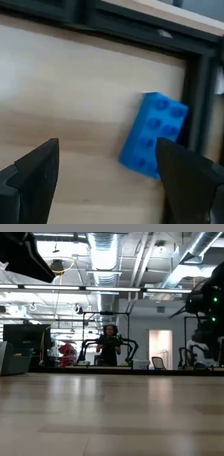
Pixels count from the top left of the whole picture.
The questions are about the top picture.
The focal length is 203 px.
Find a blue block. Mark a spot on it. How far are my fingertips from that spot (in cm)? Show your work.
Where the fingertips would meet: pixel (107, 147), depth ≈ 10.9 cm
Blue block: pixel (154, 132), depth ≈ 16.2 cm
Forward = object depth − fingertip depth = 16.2 − 10.9 = 5.3 cm
Right of the fingertips ≈ 4.3 cm
Down from the fingertips ≈ -0.3 cm
Straight-line distance = √(forward² + right² + down²) = √(5.3² + 4.3² + (-0.3)²) = 6.8 cm
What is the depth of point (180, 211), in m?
0.082
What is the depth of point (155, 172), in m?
0.165
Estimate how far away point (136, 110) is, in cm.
17.8
